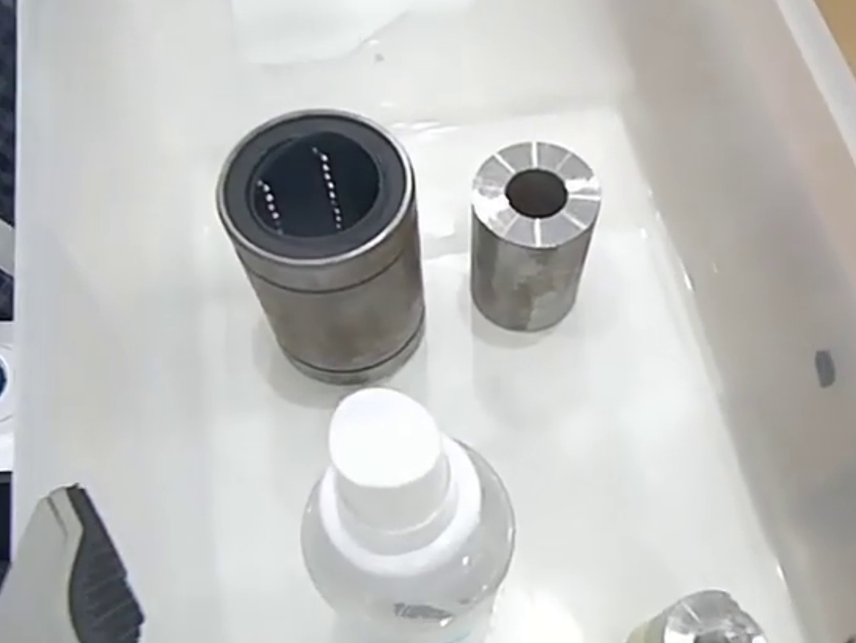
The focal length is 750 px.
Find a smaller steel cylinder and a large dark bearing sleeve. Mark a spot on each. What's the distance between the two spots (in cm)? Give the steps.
Smaller steel cylinder: pixel (533, 252), depth ~ 21.5 cm
Large dark bearing sleeve: pixel (324, 258), depth ~ 18.7 cm
Gap across the image ~ 5.3 cm
Depth gap = 21.5 - 18.7 = 2.8 cm
Total distance = sqrt(gap across the image**2 + depth gap**2) = sqrt(5.3**2 + 2.8**2) = 6.0 cm
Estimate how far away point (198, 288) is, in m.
0.26
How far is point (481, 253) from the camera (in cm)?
23.2
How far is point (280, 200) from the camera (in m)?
0.21
